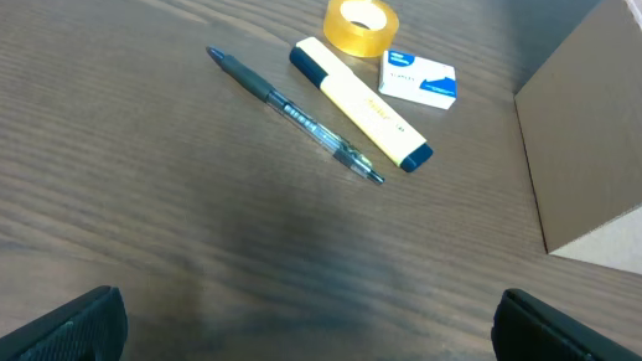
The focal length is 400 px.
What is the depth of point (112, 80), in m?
0.244
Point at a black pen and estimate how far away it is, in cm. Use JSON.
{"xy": [255, 84], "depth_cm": 25.4}
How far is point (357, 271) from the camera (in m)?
0.210
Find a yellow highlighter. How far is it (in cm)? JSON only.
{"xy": [379, 122], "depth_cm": 25.3}
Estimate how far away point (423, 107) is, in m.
0.287
